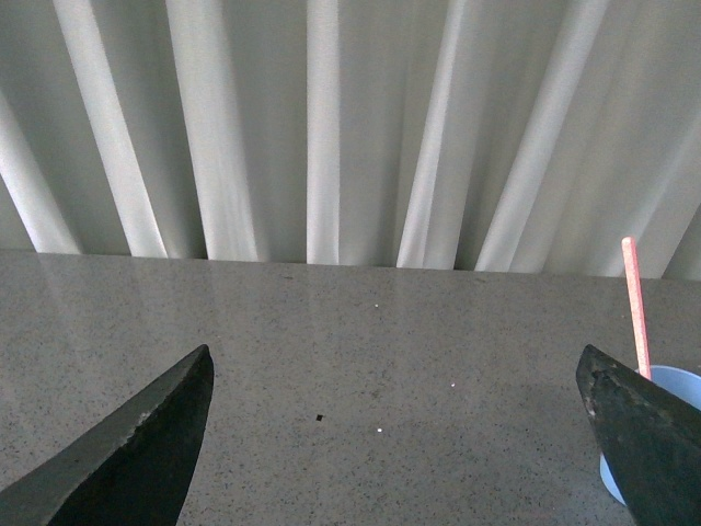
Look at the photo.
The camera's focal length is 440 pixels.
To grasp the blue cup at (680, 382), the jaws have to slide right.
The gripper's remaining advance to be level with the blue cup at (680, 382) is 17 centimeters.
